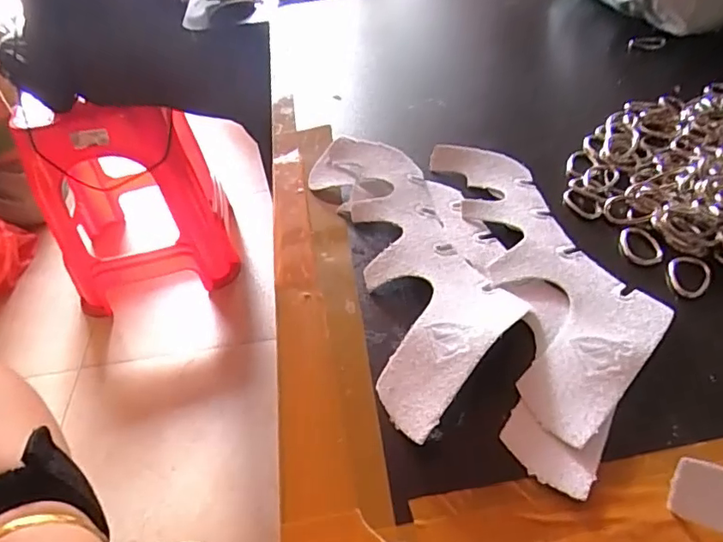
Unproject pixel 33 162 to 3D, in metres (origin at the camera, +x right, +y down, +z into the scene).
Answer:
(-0.675, -0.223, 1.122)

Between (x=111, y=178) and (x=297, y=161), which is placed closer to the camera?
(x=297, y=161)

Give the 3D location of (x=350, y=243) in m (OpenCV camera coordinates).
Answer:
(-0.007, -0.016, 0.331)

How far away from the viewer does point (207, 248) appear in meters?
1.388

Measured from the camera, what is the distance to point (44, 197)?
1170 mm

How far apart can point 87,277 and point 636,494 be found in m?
1.332

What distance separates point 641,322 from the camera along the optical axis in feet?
0.852

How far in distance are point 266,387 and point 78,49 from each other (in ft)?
2.481

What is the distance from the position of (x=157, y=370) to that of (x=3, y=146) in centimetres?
79.1

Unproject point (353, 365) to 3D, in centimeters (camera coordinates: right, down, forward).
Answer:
(-0.4, 4.6, 26.6)

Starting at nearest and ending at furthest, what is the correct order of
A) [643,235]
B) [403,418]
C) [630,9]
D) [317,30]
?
[403,418] → [643,235] → [630,9] → [317,30]

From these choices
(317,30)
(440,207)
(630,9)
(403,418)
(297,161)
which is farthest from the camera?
(317,30)

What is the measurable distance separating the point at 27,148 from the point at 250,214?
821 mm

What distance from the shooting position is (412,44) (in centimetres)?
79.3

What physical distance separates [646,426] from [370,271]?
15.0cm

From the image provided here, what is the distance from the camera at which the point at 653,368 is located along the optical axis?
9.56 inches

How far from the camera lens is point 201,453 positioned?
1.083 meters

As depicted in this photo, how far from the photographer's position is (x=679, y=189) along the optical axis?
31.6 centimetres

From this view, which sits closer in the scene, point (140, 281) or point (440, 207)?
point (440, 207)

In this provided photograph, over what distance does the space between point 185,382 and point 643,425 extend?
1.099 m

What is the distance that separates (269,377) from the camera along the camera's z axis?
47.14 inches

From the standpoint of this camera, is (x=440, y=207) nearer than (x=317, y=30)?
Yes

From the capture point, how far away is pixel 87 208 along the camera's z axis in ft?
5.287
